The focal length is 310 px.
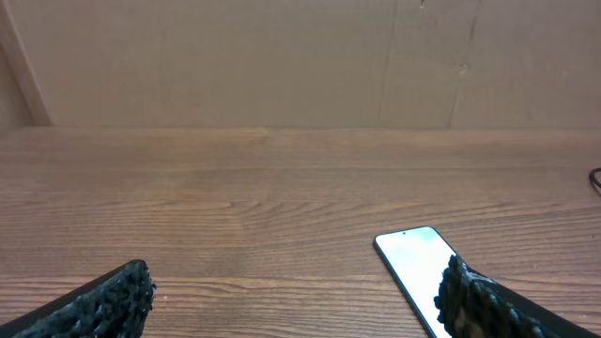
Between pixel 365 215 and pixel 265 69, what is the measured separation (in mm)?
328

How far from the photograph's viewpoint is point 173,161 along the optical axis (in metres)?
0.502

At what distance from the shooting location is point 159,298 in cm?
27.9

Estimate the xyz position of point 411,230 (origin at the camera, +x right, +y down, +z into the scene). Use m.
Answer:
(0.125, 0.069, 0.346)

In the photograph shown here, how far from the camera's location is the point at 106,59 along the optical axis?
0.540 metres

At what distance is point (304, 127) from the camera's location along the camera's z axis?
0.613 metres

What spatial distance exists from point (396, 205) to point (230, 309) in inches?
9.48

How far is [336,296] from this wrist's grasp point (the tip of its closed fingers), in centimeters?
20.8

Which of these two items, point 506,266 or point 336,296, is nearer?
point 336,296

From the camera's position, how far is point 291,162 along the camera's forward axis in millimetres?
496

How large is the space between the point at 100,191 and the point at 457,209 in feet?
1.598

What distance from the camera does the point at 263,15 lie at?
0.507 m

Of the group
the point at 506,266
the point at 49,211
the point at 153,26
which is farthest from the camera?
the point at 153,26

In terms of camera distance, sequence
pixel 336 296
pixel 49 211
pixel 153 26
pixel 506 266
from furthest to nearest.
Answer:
1. pixel 153 26
2. pixel 49 211
3. pixel 506 266
4. pixel 336 296

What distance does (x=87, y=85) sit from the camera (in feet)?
1.855

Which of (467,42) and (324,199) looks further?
(467,42)

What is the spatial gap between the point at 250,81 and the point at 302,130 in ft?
0.447

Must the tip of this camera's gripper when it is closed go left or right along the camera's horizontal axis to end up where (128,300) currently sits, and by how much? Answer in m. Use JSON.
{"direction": "left", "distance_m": 0.046}

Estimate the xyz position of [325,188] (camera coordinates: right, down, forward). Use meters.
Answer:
(0.034, 0.026, 0.434)

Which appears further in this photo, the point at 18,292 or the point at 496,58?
the point at 496,58

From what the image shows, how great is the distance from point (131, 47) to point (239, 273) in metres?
0.456

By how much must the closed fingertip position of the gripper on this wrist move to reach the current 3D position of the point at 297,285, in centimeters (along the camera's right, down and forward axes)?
(-0.3, 7.8, 19.7)

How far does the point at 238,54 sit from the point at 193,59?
8.2 centimetres

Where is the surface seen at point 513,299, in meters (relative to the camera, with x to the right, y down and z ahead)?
(0.049, 0.030, 0.070)

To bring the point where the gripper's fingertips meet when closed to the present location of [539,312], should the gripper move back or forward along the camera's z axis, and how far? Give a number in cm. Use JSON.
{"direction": "back", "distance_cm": 3.1}

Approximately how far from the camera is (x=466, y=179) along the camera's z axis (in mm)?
450

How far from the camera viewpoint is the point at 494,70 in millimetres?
565
